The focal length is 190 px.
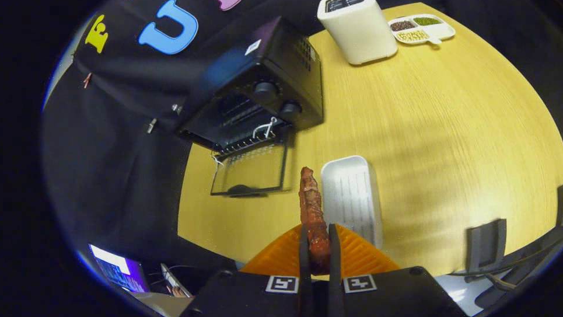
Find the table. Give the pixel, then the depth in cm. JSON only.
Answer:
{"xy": [462, 124], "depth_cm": 18.1}

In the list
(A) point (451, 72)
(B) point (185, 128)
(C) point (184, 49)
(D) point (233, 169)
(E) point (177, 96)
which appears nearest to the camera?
(A) point (451, 72)

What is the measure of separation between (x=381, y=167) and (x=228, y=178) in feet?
1.324

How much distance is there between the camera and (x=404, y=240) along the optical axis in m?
0.198

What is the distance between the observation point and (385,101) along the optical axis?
0.942 feet

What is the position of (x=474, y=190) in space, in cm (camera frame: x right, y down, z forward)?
(24.5, 5.4, 14.9)

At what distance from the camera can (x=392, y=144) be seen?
10.17 inches

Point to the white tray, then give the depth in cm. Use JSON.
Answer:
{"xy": [350, 197], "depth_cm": 24.2}

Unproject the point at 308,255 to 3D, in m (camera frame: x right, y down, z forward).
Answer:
(0.013, 0.066, 0.098)

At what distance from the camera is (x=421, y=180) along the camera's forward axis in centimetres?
21.1

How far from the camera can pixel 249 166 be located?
0.475 metres

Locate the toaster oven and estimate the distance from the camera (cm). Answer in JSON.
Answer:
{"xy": [264, 86], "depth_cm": 26.4}

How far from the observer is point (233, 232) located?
0.443m

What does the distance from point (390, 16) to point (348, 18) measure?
0.309 m

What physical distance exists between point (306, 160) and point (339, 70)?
0.841 ft

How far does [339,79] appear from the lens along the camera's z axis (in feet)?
1.248

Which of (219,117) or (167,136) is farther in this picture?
(167,136)

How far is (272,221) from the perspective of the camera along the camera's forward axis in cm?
37.1

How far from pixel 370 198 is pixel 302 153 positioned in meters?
0.186

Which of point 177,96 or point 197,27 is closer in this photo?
point 197,27
